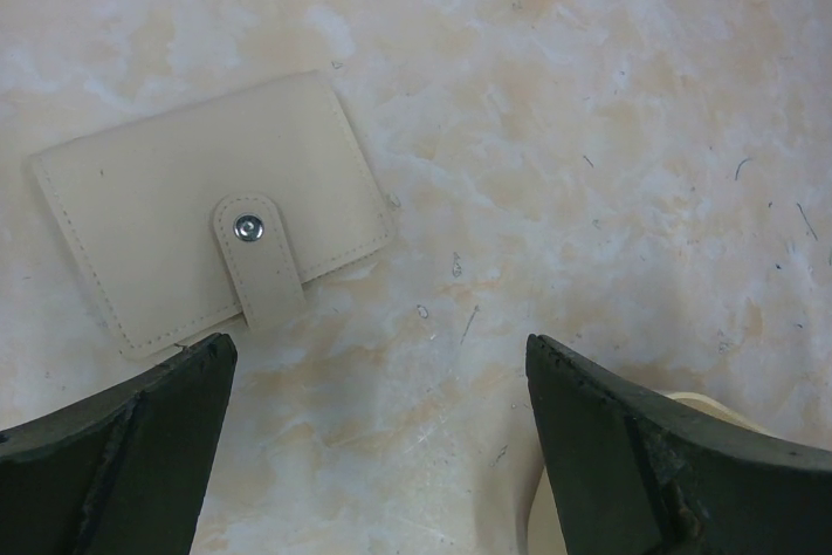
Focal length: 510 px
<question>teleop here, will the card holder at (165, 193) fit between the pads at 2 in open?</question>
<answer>No</answer>
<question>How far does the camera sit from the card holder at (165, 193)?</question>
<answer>6.6 in</answer>
